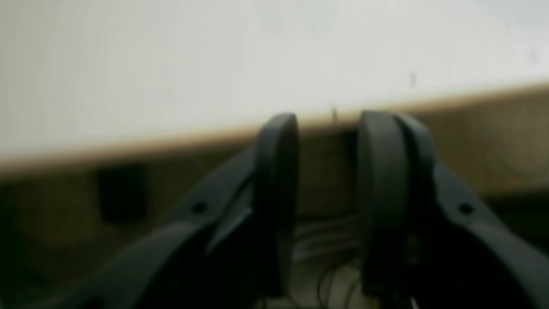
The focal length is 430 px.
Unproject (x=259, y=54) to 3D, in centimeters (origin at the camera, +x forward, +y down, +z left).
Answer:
(17.8, -4.1, 0.5)

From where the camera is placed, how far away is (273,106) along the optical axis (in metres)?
0.18

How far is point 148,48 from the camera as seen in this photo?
7.13 inches

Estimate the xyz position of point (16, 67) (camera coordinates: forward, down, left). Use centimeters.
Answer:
(18.2, -3.3, 9.8)

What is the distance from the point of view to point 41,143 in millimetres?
181

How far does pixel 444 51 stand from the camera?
17.7 centimetres

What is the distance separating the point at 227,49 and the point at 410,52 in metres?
0.08

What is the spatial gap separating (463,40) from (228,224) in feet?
0.47

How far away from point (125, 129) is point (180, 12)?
52 mm

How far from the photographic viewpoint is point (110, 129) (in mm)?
181

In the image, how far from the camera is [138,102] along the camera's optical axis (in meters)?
0.18

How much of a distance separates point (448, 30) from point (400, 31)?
21mm

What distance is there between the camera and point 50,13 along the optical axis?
7.28 inches

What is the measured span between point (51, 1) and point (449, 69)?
0.17m

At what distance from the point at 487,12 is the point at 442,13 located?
0.066 ft

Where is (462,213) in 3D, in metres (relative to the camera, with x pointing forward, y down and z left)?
(0.081, 0.012, -0.038)

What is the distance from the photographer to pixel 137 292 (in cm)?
6.6

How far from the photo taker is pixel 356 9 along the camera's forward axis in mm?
181
